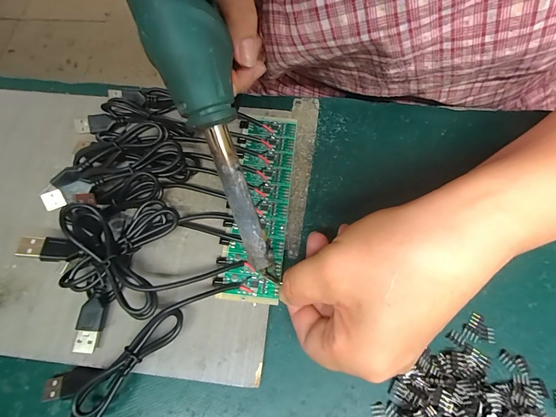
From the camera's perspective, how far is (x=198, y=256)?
8.51 inches

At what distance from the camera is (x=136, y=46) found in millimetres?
1303

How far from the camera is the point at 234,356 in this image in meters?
0.19

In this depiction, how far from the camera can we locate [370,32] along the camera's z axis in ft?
0.62

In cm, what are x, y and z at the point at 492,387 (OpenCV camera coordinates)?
(12.8, 10.6, 18.5)

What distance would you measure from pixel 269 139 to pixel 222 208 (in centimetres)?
6.6

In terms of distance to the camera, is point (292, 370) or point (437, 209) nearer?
point (437, 209)

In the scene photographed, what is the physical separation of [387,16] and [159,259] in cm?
21.1

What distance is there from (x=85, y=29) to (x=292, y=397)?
1.68m

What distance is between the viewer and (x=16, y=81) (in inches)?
11.04

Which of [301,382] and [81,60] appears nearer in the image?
[301,382]

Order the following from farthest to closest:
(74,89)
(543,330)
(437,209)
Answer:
(74,89) > (543,330) > (437,209)

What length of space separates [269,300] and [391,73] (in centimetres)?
18.1

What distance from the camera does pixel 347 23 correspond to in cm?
19.1

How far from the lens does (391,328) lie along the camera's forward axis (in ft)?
0.45

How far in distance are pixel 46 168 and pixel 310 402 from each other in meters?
0.26

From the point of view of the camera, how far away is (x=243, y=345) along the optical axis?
0.642 feet

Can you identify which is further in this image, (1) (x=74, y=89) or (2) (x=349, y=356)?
(1) (x=74, y=89)

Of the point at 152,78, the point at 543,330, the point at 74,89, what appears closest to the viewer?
the point at 543,330

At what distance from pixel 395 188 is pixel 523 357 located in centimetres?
13.2

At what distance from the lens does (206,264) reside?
0.21 m

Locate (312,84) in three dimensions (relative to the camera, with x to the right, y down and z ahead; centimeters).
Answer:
(3.6, -12.6, 31.8)

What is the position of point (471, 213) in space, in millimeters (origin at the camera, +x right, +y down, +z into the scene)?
(83, 2, 132)
